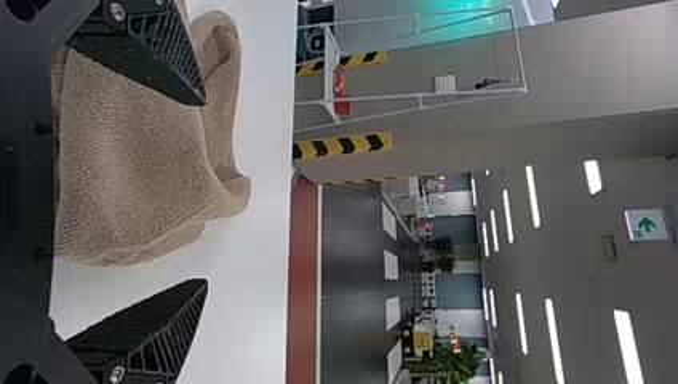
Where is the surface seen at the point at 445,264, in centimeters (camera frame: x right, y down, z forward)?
(411.3, 301.9, 1410.8)

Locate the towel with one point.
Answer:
(136, 160)

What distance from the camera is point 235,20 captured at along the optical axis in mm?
486

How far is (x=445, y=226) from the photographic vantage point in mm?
14388

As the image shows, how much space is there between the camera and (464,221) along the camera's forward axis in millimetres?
14200

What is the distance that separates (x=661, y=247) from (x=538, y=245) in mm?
3575

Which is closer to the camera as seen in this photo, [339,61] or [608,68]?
[608,68]

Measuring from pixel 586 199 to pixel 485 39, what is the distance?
2.79 metres

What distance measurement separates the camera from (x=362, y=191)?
5.17 meters

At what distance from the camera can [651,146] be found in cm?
229.2

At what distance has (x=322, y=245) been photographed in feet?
10.63

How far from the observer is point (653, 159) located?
2.68 m

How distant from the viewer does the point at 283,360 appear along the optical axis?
0.54 m

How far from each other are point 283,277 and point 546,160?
257.7 centimetres

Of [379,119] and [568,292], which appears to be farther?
[568,292]

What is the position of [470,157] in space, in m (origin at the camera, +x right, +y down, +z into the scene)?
(0.917, -0.239, 2.510)

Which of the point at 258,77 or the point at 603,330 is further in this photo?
the point at 603,330

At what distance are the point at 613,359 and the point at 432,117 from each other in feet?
11.37
